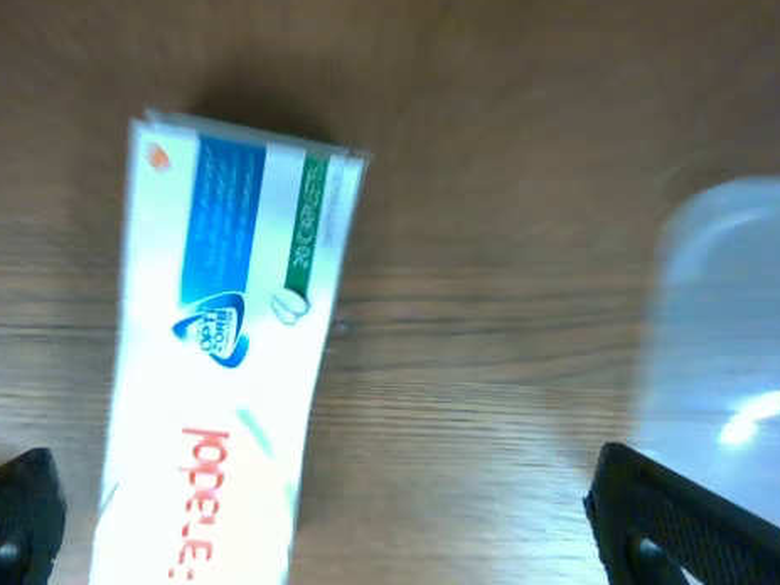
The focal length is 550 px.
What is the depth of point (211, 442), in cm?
13.0
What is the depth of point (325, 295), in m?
0.13
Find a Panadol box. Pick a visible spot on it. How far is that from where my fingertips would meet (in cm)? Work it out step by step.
Where the fingertips would meet: pixel (326, 476), depth ≈ 9.5 cm
Panadol box: pixel (241, 194), depth ≈ 11.9 cm
Ahead = object depth - fingertip depth = 11.9 - 9.5 = 2.4 cm
Right of the fingertips ≈ -1.9 cm
Down from the fingertips ≈ -5.3 cm
Straight-line distance = sqrt(ahead^2 + right^2 + down^2) = sqrt(2.4^2 + (-1.9)^2 + (-5.3)^2) = 6.1 cm
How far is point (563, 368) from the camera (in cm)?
16.6
